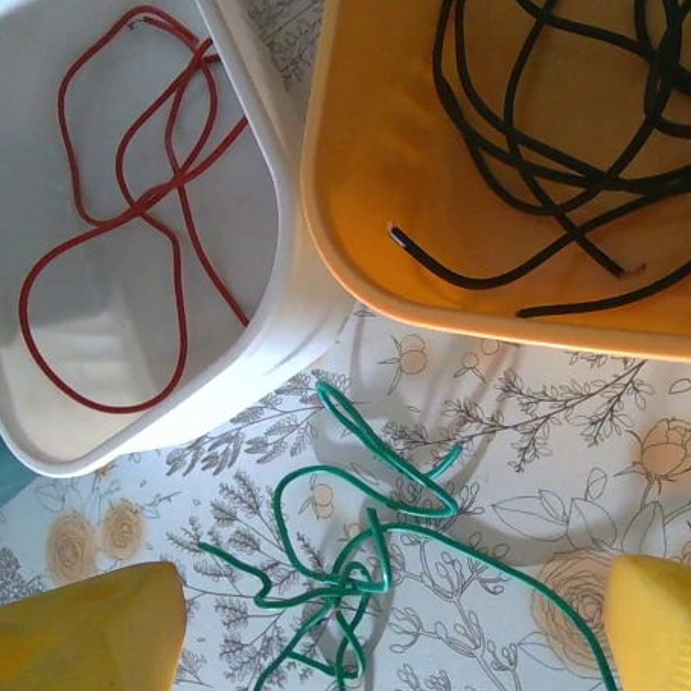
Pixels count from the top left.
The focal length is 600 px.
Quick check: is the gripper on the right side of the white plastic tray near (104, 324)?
yes

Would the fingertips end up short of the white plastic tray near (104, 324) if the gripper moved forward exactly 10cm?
yes

